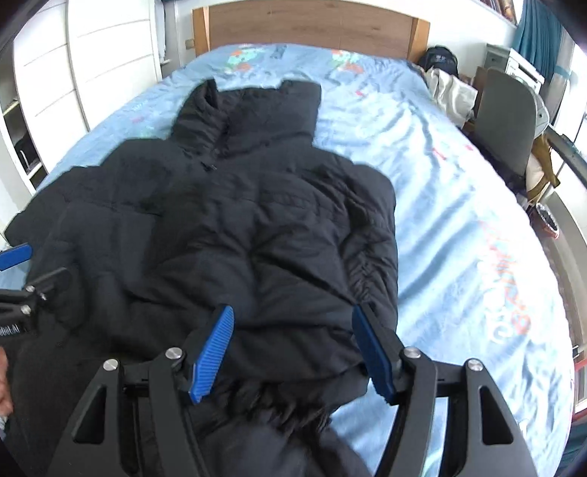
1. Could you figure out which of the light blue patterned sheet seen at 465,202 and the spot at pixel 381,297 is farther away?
light blue patterned sheet seen at 465,202
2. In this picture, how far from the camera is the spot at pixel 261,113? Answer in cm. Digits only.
32.1
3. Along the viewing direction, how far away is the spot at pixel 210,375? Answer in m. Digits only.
0.074
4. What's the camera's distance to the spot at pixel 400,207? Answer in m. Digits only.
0.309
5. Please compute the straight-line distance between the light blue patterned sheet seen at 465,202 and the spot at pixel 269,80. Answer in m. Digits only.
0.799
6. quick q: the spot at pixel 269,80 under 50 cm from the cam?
Nope.
